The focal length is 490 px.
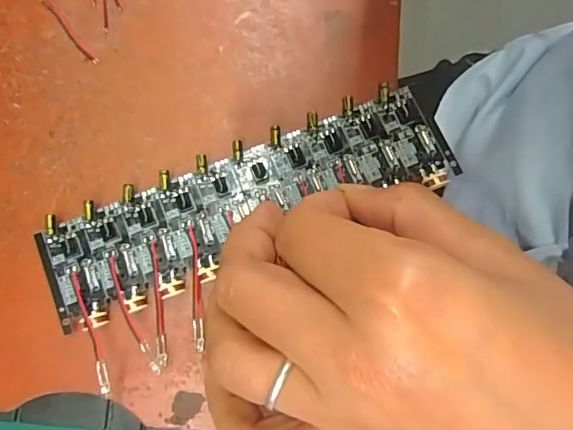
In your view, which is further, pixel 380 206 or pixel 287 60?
pixel 287 60

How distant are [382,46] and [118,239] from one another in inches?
5.35

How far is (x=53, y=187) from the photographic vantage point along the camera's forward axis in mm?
192

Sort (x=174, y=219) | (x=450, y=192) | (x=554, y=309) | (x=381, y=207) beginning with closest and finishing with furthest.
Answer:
1. (x=554, y=309)
2. (x=381, y=207)
3. (x=174, y=219)
4. (x=450, y=192)

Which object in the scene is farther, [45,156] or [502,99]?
[502,99]

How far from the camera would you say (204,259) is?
0.186m

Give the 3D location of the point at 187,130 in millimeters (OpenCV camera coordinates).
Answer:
(-41, -36, 201)

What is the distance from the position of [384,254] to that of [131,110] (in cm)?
12.8

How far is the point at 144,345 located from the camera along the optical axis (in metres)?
0.173

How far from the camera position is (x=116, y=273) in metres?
0.184

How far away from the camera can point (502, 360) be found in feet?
0.382

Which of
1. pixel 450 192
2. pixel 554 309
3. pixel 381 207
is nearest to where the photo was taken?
pixel 554 309

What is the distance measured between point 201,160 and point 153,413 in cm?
9.9

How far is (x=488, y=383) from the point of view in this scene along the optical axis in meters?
0.117

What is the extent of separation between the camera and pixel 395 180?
0.643 ft

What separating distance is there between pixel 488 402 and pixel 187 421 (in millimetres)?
111

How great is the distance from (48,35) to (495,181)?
0.257m

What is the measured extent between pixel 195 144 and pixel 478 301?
0.127 m

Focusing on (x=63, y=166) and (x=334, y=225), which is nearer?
(x=334, y=225)

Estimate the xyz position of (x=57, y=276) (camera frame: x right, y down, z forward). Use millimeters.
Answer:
(-89, 24, 183)

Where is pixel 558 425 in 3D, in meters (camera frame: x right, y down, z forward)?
(0.061, 0.048, 0.115)

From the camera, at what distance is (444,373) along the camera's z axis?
0.119 metres

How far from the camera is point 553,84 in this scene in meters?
0.334
